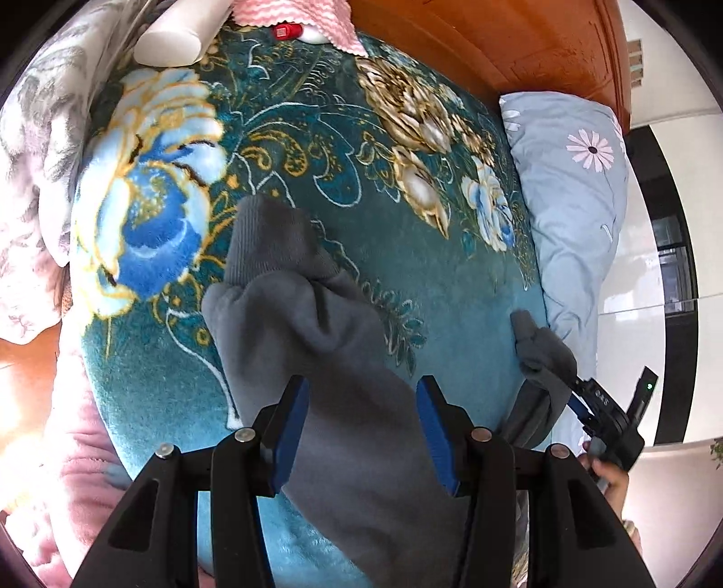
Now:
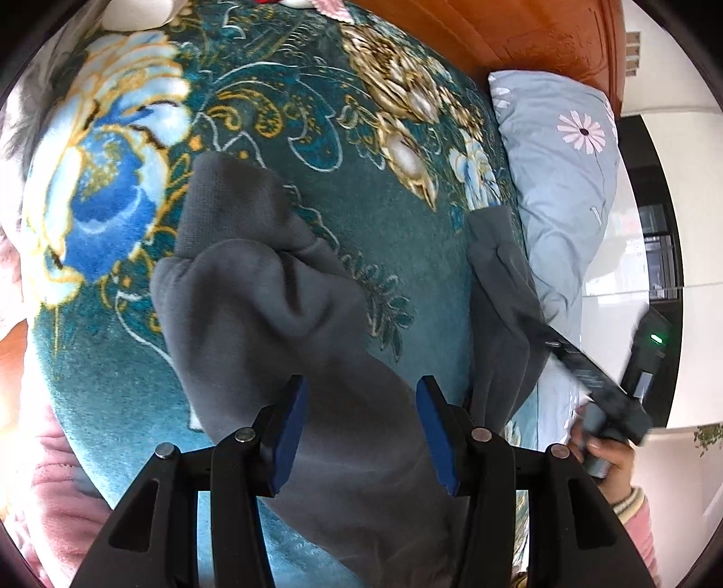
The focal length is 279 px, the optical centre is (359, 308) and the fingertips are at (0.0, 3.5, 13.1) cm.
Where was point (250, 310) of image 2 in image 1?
[289, 329]
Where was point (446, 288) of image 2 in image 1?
[458, 310]
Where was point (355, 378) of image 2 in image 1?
[372, 390]
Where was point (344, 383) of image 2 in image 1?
[363, 394]
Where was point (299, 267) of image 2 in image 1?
[327, 294]
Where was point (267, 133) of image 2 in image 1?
[295, 172]
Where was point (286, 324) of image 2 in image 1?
[317, 342]
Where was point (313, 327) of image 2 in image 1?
[339, 344]
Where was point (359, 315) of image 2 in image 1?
[377, 334]
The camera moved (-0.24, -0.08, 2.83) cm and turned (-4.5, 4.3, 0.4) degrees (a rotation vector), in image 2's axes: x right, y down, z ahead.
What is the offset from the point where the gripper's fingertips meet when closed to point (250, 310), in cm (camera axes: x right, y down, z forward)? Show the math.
In image 1: (289, 329)
Lens distortion: too large to triangulate
Depth ~ 12.1 cm
Right of the camera ~ -5.0 cm
Down from the camera ~ 0.1 cm
From the fingertips = (right, down, depth) - fingertips = (-5.0, 0.1, 12.1) - (0.0, 3.5, 13.1) = (-5.0, -3.4, -1.0) cm
Is that point where the fingertips would close? no
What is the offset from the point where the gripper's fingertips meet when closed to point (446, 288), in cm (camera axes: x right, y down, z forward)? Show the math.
In image 1: (458, 310)
Lens distortion: too large to triangulate
Depth ~ 30.0 cm
Right of the camera ~ 9.7 cm
Down from the camera ~ -2.3 cm
From the fingertips = (right, down, depth) - fingertips = (9.7, -2.3, 30.0) - (0.0, 3.5, 13.1) = (9.7, -5.8, 16.9) cm
Is that point where the fingertips would close? no
